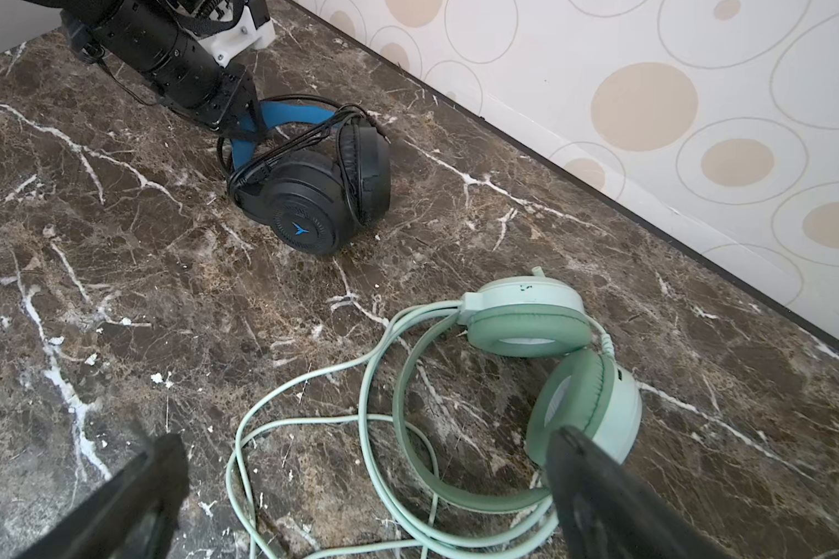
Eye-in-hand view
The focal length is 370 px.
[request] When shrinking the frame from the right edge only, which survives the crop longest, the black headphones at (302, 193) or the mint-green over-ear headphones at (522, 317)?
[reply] The black headphones
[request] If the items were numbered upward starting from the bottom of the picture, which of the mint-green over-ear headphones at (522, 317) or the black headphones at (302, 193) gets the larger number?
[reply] The black headphones
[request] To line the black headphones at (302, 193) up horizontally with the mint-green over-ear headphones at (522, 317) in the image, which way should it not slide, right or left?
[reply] Left
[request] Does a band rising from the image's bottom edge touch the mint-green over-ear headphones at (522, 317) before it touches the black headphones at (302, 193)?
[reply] Yes
